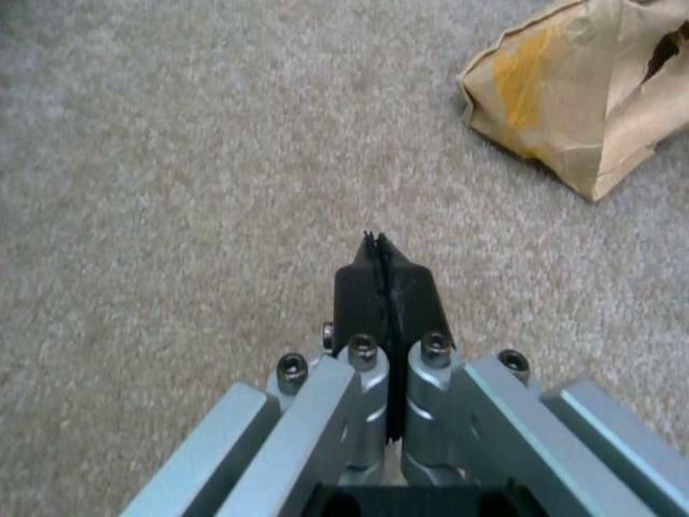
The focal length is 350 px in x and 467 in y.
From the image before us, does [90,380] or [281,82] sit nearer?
[90,380]

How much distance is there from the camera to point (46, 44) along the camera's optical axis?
209 mm

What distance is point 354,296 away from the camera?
4.39 inches

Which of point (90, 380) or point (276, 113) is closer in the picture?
point (90, 380)

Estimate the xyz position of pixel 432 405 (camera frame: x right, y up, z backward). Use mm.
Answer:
(22, -28, -90)

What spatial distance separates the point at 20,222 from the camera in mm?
167

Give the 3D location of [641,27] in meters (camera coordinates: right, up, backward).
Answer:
(0.143, 0.085, -0.169)

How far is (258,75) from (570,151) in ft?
0.604

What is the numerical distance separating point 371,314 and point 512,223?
0.412 feet

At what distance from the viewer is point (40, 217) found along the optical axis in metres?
0.169

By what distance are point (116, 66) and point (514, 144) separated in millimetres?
238

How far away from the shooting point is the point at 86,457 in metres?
0.136

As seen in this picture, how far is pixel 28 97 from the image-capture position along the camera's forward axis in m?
0.194

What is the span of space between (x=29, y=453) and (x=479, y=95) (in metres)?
0.245

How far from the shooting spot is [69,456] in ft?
0.445

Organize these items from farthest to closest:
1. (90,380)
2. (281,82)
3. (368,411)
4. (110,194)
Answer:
(281,82) → (110,194) → (90,380) → (368,411)

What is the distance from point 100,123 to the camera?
192 millimetres

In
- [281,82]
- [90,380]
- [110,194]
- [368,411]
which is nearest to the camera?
[368,411]

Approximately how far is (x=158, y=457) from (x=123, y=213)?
9.2cm

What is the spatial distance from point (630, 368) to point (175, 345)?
0.707ft

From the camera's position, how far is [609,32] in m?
0.165

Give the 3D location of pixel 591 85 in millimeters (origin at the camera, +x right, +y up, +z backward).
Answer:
(123, 66, -174)

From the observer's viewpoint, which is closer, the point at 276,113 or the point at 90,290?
the point at 90,290
